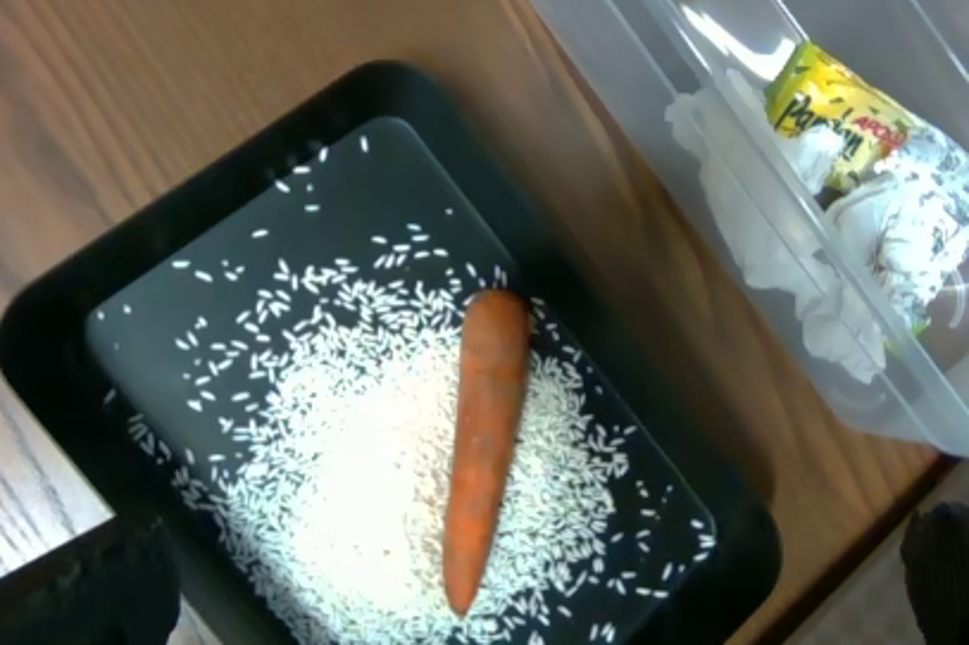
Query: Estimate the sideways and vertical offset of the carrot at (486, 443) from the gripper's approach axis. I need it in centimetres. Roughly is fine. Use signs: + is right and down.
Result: (-2, 13)
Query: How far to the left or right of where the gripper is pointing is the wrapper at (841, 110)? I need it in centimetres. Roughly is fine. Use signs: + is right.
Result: 14
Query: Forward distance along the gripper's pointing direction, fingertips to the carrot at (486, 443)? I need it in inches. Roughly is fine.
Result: 7
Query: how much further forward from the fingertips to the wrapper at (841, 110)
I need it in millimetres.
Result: 281
